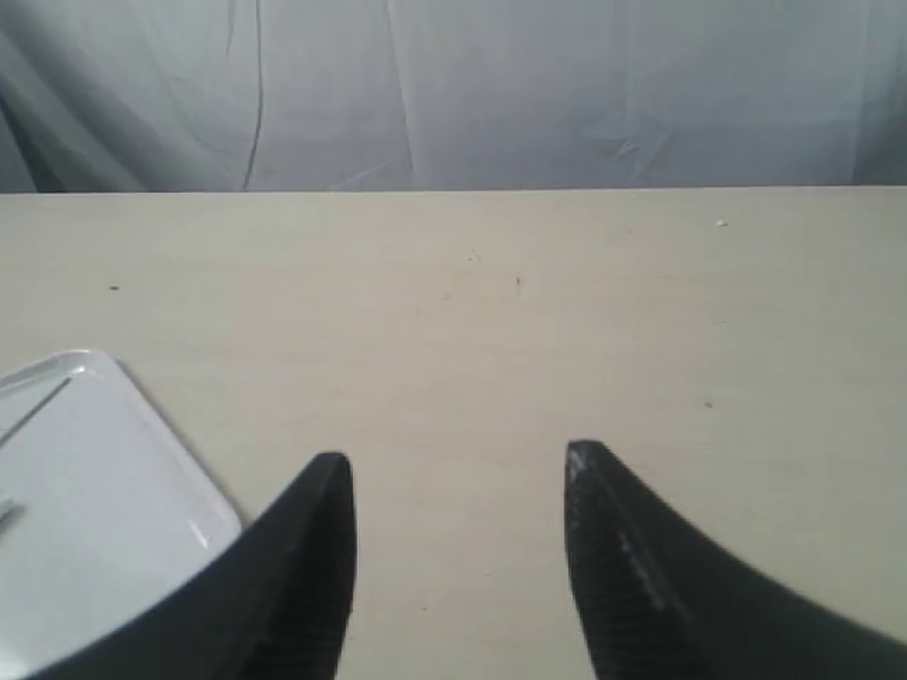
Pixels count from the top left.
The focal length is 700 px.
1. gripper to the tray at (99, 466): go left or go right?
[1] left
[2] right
[1]
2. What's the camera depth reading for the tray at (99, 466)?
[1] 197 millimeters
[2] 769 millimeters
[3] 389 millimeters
[3]
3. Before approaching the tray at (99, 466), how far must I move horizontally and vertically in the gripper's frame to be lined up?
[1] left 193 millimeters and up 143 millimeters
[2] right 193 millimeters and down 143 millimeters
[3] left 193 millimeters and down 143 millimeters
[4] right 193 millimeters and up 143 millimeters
[3]
